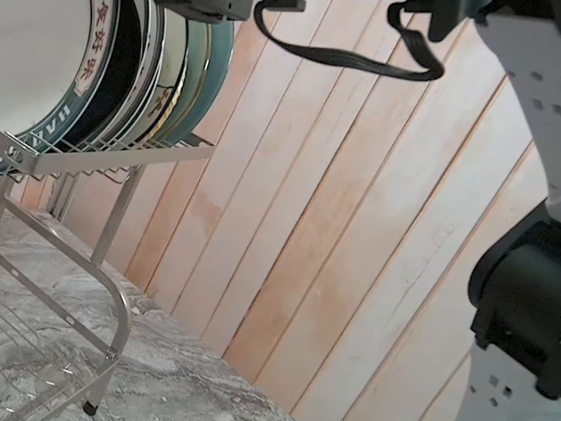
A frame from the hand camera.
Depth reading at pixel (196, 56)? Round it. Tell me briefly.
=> Approximately 17 inches.
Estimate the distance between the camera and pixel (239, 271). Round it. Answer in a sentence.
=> It's about 37 inches away.
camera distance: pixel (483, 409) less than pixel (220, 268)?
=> yep
